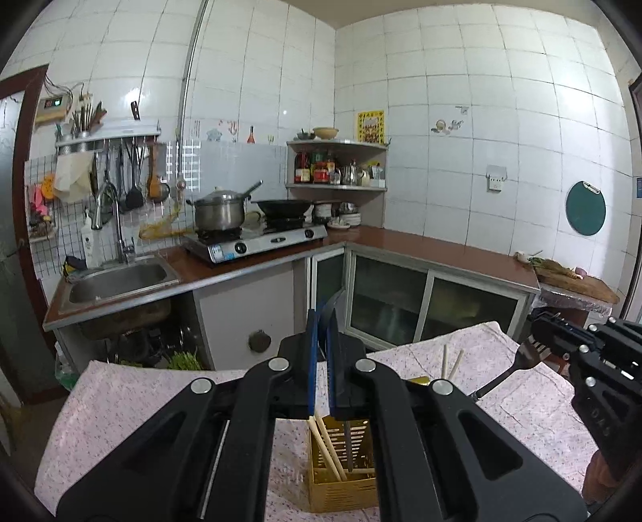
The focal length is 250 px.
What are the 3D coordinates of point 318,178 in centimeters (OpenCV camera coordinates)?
(-1.6, -55.5, 170.4)

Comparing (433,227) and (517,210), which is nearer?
(517,210)

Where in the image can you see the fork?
[498,376]

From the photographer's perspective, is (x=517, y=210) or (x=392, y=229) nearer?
(x=517, y=210)

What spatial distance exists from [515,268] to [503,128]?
91.3 cm

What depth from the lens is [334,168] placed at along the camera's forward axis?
1.751 meters

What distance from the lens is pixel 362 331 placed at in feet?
5.094

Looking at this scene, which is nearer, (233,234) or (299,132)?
(233,234)

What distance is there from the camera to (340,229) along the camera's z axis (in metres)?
1.788

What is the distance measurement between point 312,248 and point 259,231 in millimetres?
285

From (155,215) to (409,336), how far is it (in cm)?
156.1

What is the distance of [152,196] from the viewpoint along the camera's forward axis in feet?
3.314

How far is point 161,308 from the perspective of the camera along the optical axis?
2.630 ft

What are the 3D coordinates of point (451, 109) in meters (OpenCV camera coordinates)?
(0.906, -1.016, 1.326)

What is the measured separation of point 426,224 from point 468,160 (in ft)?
1.825

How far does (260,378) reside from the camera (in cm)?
6.8

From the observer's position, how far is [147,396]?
30.7 centimetres

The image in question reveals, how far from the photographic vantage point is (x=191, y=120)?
1112mm
